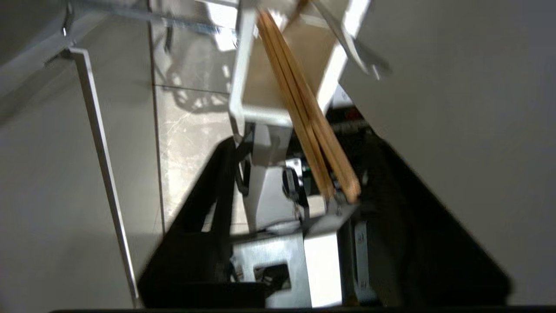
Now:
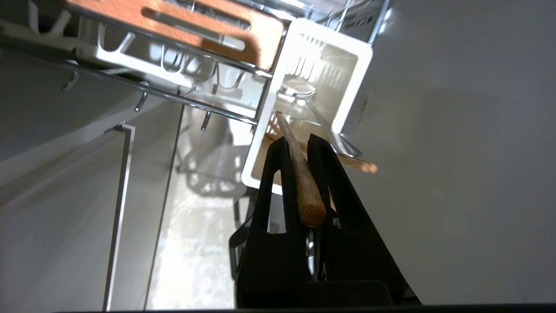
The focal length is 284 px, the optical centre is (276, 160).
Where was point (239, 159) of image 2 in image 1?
[227, 68]
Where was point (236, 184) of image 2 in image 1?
[229, 96]
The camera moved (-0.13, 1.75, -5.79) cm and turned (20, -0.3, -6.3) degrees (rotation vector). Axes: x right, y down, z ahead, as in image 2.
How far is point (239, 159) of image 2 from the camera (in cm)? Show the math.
In image 1: (227, 68)
Lens distortion: small
Without the rotation = (227, 68) rotated by (-20, 0.3, 6.3) degrees = (236, 166)
Shift in y = 166 − 159 = 7 px, too small to triangulate
Depth ≈ 91.1 cm
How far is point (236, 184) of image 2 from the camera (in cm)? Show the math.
In image 1: (229, 96)
Lens distortion: small
Without the rotation = (229, 96) rotated by (-20, 0.3, 6.3) degrees = (233, 192)
Shift in y = 192 − 184 = 8 px, too small to triangulate
Depth ≈ 92.6 cm
